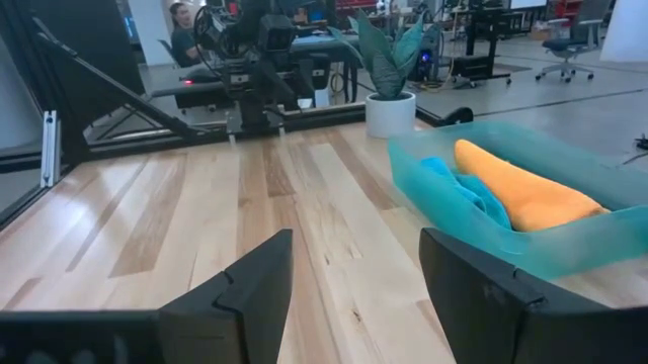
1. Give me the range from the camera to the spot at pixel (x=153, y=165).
Maybe 594 mm.
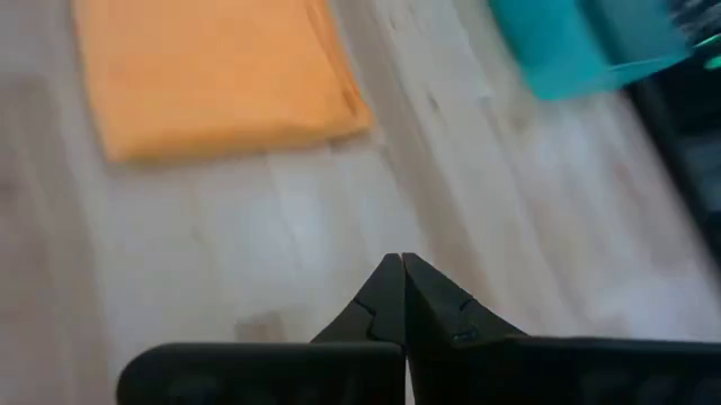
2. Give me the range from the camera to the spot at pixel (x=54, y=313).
Maybe 152 mm.
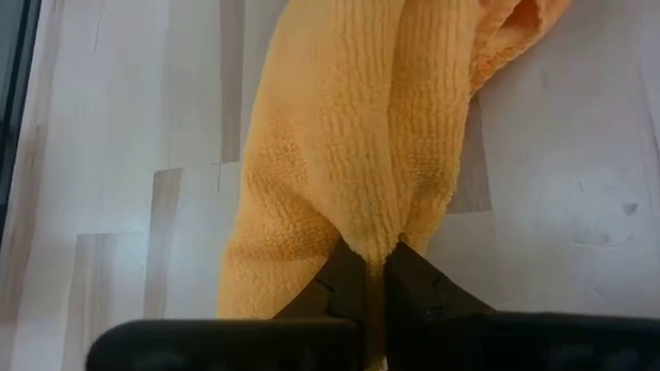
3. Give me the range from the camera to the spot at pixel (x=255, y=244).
Maybe 109 mm.
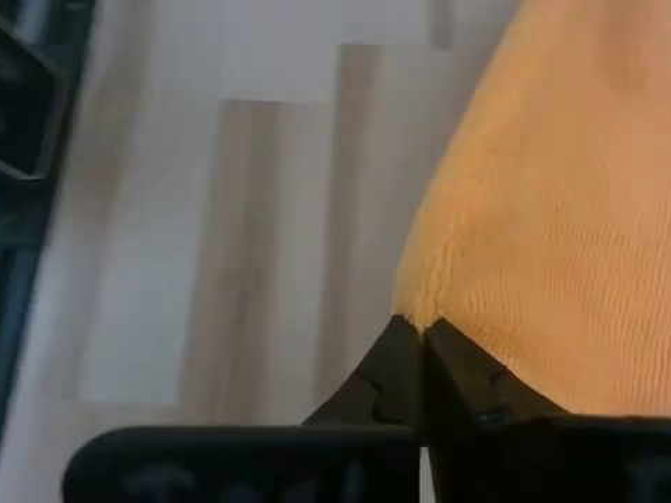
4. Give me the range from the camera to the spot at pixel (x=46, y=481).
Maybe 144 mm.
